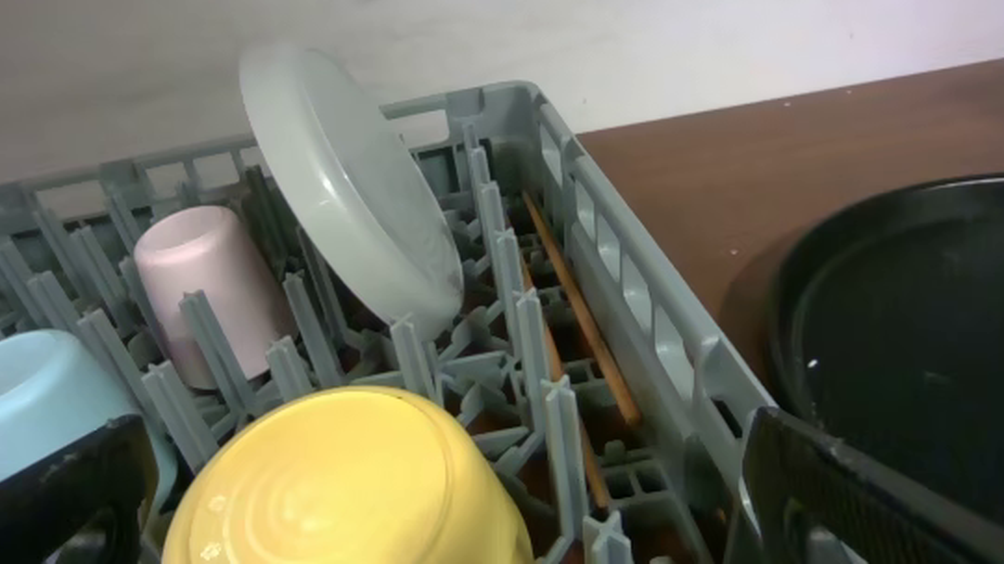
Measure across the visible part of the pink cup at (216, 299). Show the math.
Physical size ≈ 9.7 cm
Edge pixels: (182, 210), (245, 375)
Size in pixels = √((245 - 182)² + (375 - 210)²) = 177 px
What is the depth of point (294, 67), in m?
0.269
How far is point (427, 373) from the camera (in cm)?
25.8
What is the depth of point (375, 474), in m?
0.176
